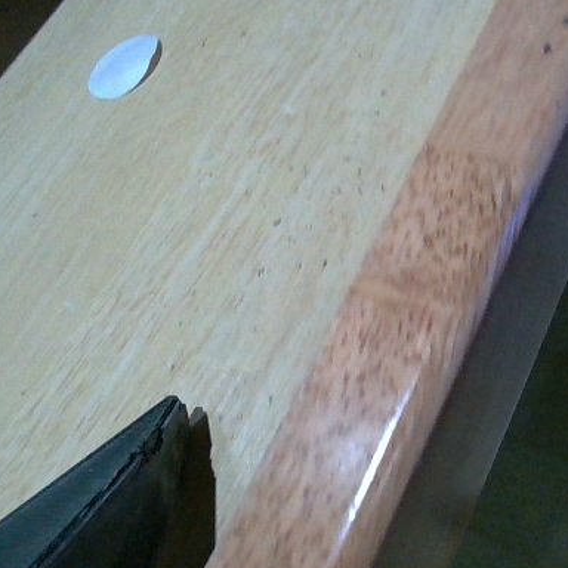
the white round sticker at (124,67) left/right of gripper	left
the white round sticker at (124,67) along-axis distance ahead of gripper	9.6 cm
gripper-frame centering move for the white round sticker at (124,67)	7.8 cm to the left / 4.5 cm up
